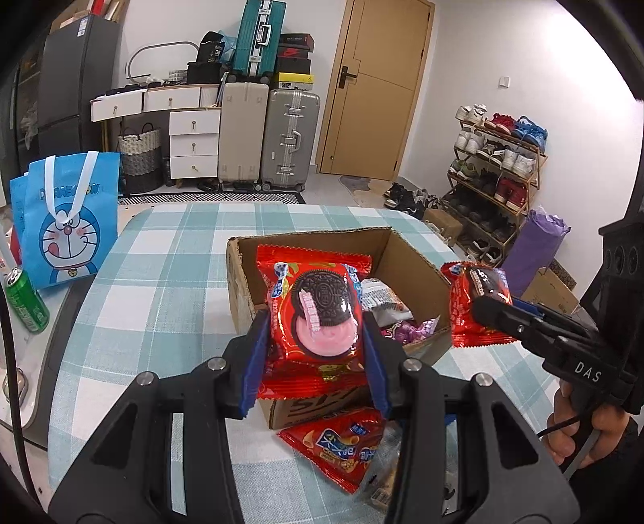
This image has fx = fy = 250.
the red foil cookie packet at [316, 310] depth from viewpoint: 107 millimeters.
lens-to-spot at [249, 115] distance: 1538 millimeters.
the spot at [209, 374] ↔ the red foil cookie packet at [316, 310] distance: 55 millimeters.
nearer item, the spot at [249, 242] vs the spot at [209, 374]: The spot at [209, 374].
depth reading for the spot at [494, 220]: 1593 millimeters.
